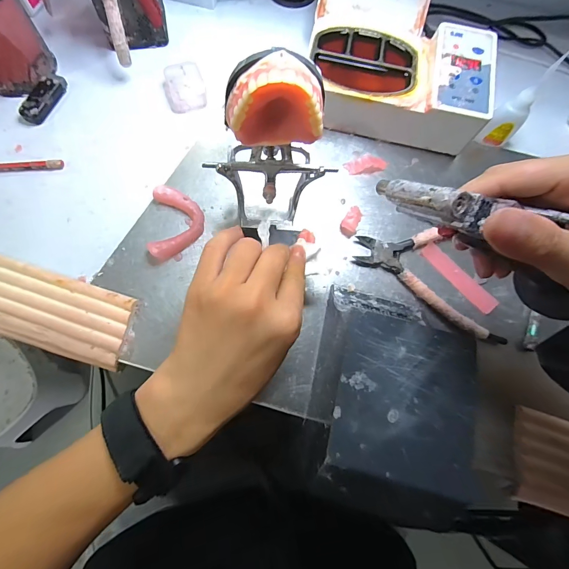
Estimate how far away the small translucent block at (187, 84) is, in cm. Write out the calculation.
Endpoints: (178, 63), (190, 111)
Physical size ≈ 5.6 cm
Size in the image = √((190 − 178)² + (111 − 63)²) = 49 px
Focal length ≈ 340 px
Depth = focal length × physical size ÷ size in the image = 340 × 5.6 ÷ 49 = 38.9 cm
